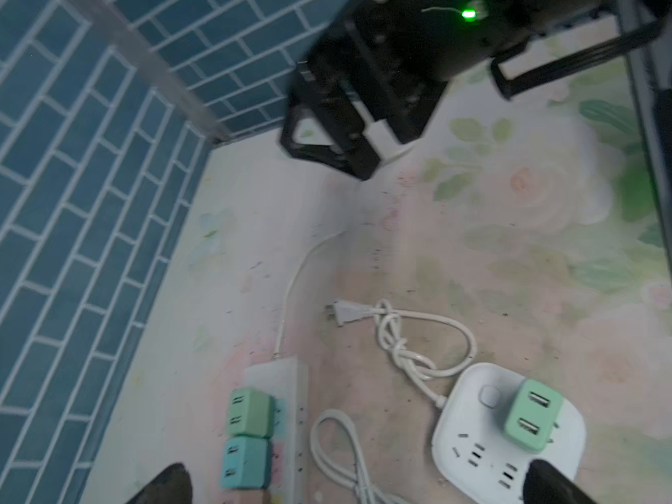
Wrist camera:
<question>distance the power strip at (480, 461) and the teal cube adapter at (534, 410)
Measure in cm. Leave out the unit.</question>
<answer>5.7</answer>
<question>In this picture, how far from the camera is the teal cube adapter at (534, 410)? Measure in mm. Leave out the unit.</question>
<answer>258</answer>
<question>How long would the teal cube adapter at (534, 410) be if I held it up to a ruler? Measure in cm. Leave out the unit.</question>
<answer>4.7</answer>
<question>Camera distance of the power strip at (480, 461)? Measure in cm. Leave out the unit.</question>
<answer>27.1</answer>
